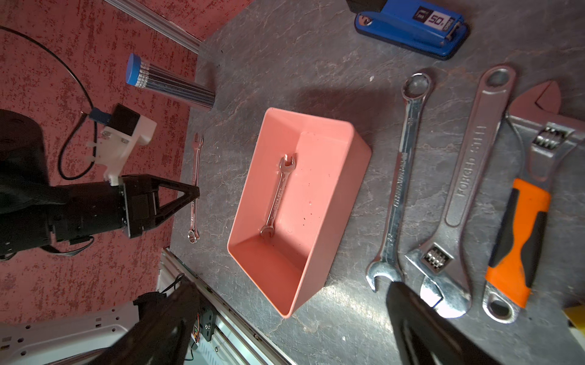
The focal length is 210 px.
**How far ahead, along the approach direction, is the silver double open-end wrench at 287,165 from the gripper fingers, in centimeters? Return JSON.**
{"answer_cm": 28.0}

